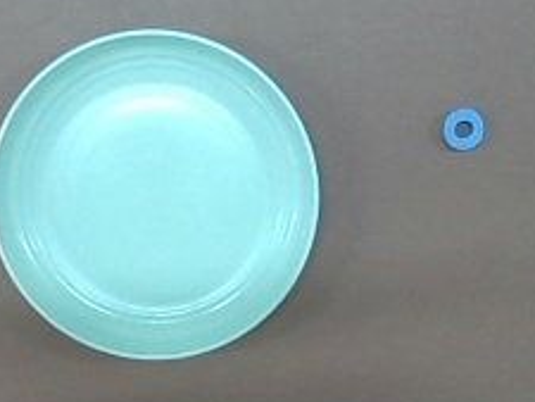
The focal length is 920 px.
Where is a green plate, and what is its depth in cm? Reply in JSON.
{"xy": [153, 198], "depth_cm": 57.2}
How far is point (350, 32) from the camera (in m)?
0.555
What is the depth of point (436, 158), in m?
0.566
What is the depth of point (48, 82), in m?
0.546
